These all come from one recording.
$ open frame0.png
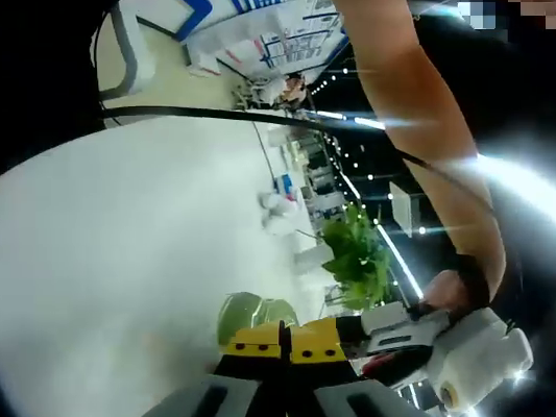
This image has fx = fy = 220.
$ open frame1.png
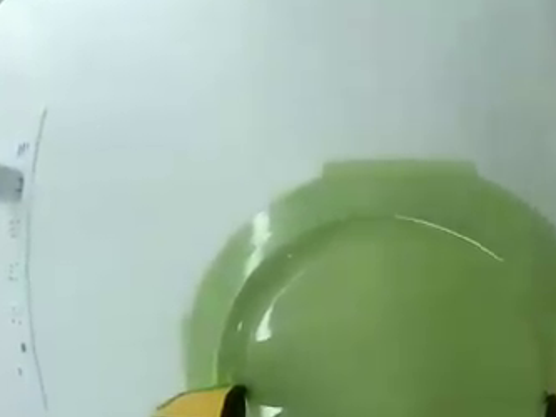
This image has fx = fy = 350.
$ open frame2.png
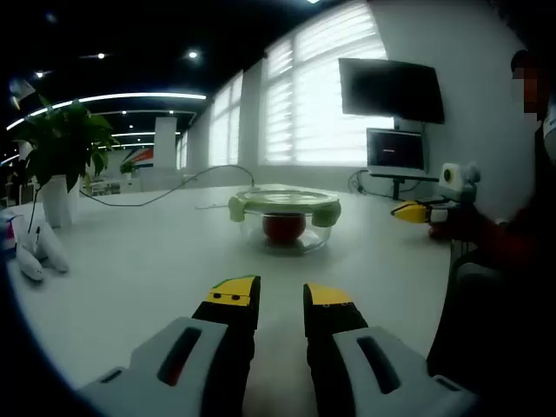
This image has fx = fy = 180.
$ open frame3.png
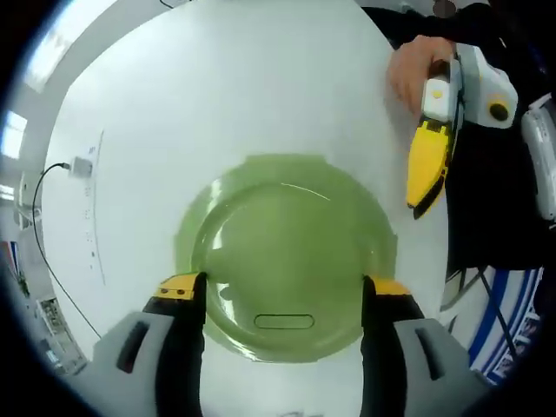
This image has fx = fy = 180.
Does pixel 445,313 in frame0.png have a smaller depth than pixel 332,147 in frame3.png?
yes
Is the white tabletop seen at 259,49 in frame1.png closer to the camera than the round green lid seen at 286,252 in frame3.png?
no
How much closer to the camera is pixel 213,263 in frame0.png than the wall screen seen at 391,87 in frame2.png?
50.7 cm
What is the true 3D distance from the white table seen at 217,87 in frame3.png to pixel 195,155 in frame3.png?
approx. 10.2 cm
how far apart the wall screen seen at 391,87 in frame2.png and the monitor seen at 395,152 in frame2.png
approx. 38.3 cm
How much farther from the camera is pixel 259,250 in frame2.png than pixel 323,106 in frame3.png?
6.0 cm
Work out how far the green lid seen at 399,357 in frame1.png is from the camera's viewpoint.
approx. 10.4 cm
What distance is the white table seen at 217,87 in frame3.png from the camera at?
approx. 20.3 cm
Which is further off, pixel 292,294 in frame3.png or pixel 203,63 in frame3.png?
pixel 203,63 in frame3.png
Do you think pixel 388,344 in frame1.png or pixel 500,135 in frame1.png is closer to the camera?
pixel 388,344 in frame1.png
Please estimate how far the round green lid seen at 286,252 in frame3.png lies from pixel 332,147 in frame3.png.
approx. 13.5 cm
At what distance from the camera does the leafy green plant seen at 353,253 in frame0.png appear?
approx. 60.9 cm
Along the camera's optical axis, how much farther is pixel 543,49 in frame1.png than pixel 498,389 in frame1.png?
approx. 8.4 cm
